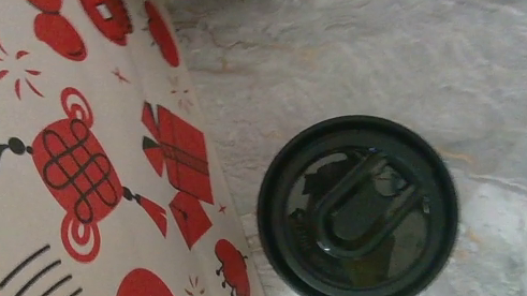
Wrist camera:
* **the black round lid @ (x=359, y=200) width, estimated (meters):** 0.088
* **depth of the black round lid @ (x=359, y=200) (meters):** 0.180
